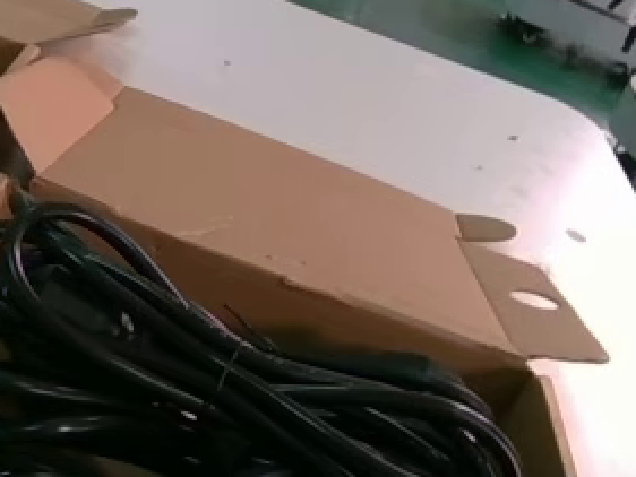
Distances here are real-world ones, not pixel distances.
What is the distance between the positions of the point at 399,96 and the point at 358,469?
48.5 centimetres

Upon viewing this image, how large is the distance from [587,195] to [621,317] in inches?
6.01

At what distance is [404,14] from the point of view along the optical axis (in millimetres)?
3052

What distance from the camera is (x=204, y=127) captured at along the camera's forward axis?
544 mm

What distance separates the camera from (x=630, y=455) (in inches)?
17.81

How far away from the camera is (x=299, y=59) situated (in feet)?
2.340

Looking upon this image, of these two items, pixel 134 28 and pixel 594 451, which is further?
pixel 134 28

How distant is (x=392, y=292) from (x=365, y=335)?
0.030 metres

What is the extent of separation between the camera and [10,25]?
0.532 meters

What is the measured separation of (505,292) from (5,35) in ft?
0.992

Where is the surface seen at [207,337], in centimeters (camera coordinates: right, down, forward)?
(-3.6, 3.2, 28.8)

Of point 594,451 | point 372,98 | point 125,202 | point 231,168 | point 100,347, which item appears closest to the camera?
point 100,347

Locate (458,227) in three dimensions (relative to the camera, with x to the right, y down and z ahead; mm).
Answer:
(83, -8, 556)

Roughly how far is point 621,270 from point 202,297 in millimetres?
331

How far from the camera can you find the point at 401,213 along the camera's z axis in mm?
534

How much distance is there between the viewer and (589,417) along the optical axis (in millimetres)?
465

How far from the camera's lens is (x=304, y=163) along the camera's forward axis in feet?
1.809

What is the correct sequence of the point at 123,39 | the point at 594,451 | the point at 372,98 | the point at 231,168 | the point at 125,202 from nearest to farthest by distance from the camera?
the point at 125,202
the point at 594,451
the point at 231,168
the point at 123,39
the point at 372,98

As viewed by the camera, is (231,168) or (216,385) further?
(231,168)

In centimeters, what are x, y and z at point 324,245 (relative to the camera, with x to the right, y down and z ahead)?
(0.2, 0.2, 43.6)

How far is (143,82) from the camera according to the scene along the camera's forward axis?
587 millimetres

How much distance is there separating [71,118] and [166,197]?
7.9cm

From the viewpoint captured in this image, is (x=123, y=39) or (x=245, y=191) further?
(x=123, y=39)
